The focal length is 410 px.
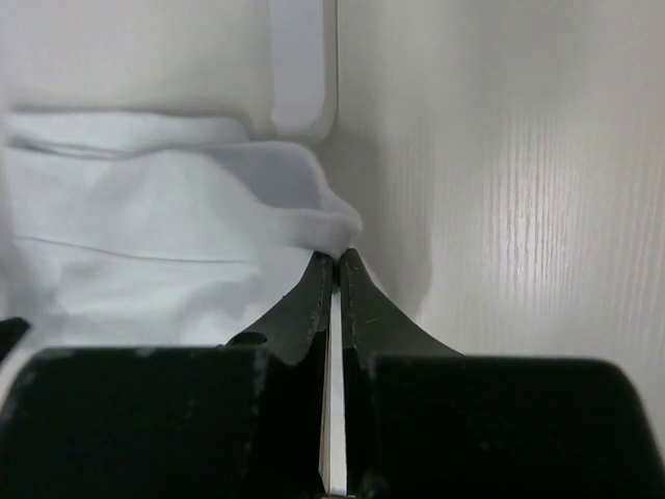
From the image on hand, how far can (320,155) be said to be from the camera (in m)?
0.252

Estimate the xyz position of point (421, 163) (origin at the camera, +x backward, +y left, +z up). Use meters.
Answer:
(-0.242, -0.053, 0.044)

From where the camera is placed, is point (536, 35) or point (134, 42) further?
point (134, 42)

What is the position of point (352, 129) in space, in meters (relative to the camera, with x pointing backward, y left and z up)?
(-0.246, -0.013, 0.065)

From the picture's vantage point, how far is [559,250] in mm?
235

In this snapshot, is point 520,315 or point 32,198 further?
point 32,198

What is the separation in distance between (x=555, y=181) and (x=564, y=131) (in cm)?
2.7

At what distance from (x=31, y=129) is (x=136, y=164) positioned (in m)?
0.089

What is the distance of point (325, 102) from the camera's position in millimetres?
230

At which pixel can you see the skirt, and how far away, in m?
(156,229), 0.267 m

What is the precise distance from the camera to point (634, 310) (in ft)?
0.763

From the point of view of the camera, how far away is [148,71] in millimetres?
266

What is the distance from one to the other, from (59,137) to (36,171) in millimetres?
29

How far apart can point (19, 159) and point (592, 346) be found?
0.397m

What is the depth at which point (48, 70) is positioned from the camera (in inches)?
11.05

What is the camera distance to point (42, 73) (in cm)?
28.2

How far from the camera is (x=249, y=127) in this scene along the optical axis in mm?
259
